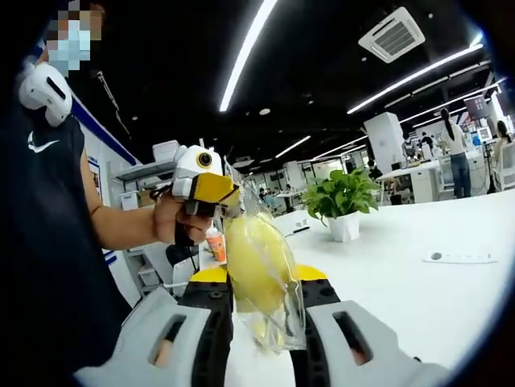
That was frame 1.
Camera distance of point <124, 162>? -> about 2.37 metres
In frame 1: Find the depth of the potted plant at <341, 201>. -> about 0.58 metres
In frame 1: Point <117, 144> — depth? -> about 2.10 metres
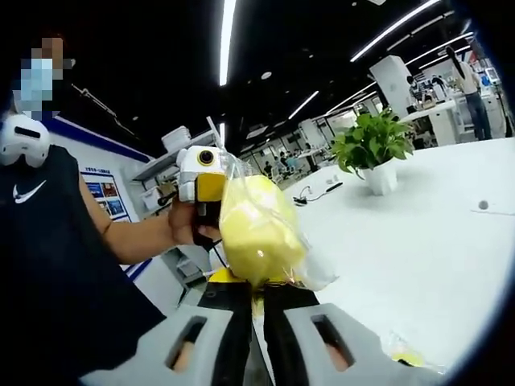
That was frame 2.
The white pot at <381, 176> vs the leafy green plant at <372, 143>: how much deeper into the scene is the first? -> about 0.07 metres
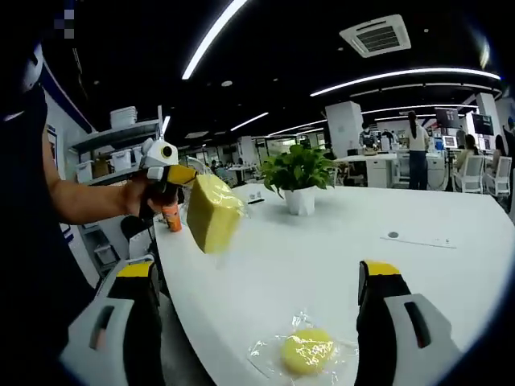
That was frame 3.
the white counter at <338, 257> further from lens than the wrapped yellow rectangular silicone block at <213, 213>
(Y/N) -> Y
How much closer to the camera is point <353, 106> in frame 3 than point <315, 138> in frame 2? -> 1.11 metres
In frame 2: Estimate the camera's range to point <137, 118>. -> about 2.27 metres
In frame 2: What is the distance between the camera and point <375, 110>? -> about 4.47 metres
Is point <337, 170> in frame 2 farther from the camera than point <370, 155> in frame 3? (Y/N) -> N
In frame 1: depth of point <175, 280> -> about 1.01 metres
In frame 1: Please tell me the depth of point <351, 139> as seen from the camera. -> about 5.40 metres
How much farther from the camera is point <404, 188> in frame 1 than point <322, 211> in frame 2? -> 1.90 metres
